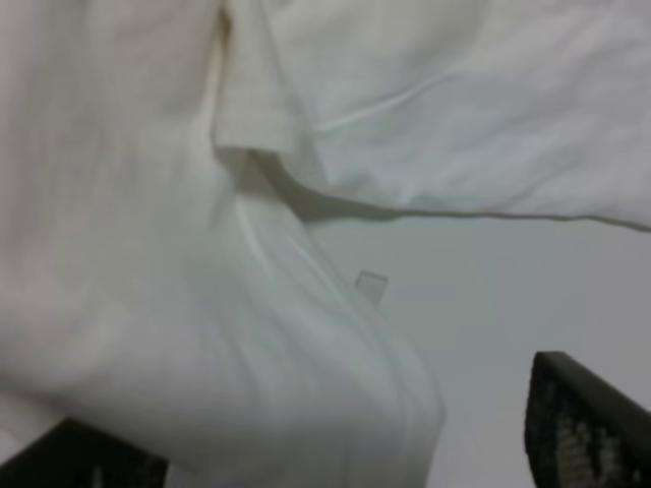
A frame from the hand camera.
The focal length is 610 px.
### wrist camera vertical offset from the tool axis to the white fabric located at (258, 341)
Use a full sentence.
To bring the jaws onto the white fabric located at (258, 341) vertically in the wrist view, the gripper should travel 0.2 cm up.

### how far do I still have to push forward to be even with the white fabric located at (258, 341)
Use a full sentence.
The approach-axis offset between the TCP and the white fabric located at (258, 341) is 2.0 cm.

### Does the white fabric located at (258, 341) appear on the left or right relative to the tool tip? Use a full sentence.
To bring the tool in line with the white fabric located at (258, 341), nudge it left.

